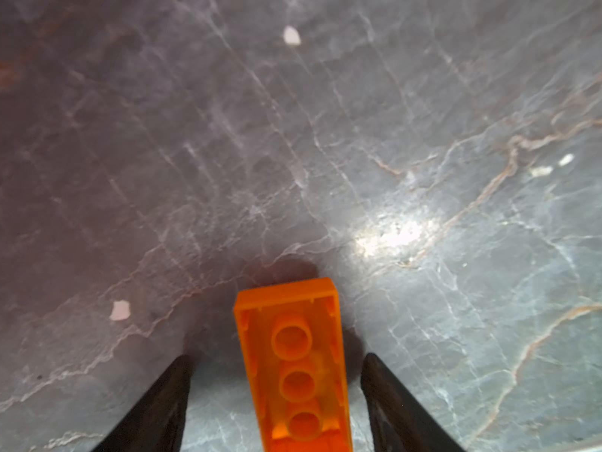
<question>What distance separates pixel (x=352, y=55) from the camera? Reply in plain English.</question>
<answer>The estimated depth of pixel (x=352, y=55) from the camera is 7.6 cm.</answer>
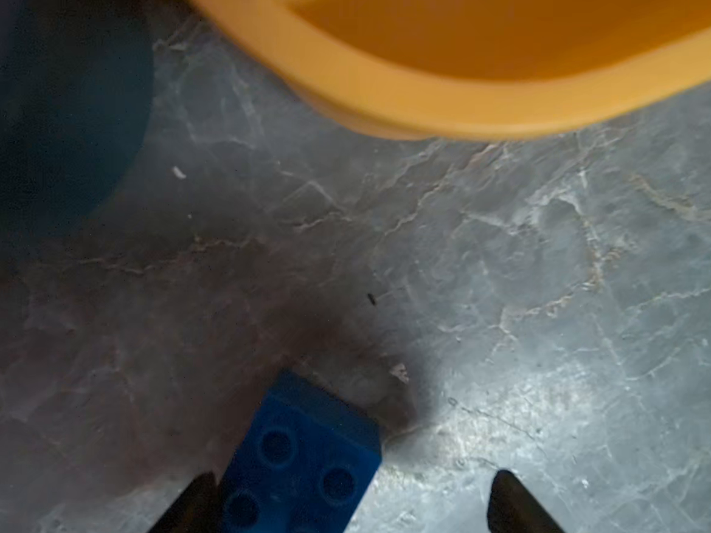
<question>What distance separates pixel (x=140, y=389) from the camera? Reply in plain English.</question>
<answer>The estimated depth of pixel (x=140, y=389) from the camera is 11.4 cm.</answer>
